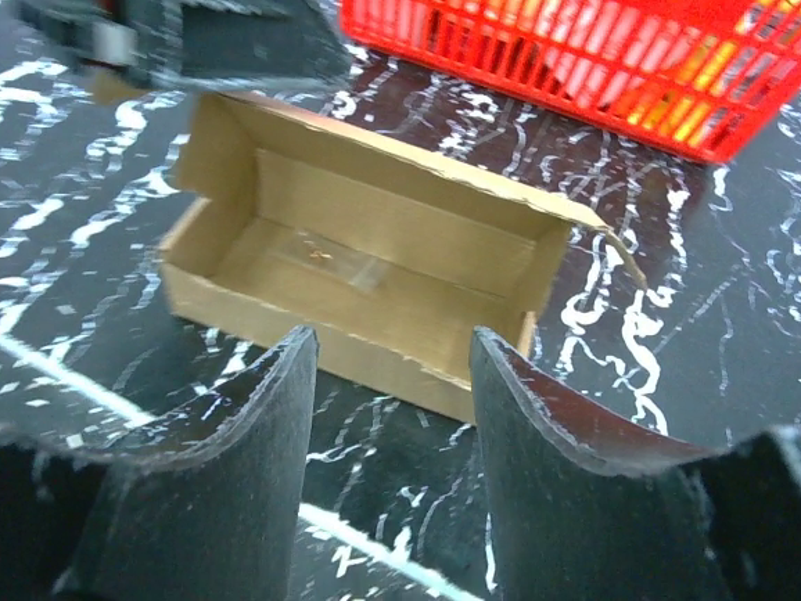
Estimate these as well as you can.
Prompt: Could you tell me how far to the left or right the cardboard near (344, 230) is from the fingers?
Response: Left 1.3 inches

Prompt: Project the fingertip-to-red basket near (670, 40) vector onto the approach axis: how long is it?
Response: Approximately 12.9 inches

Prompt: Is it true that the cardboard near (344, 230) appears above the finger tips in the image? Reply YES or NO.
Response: YES

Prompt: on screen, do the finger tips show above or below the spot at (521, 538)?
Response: Above

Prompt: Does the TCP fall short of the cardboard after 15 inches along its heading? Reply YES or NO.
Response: NO

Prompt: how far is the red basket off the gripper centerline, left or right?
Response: Right 8.4 inches

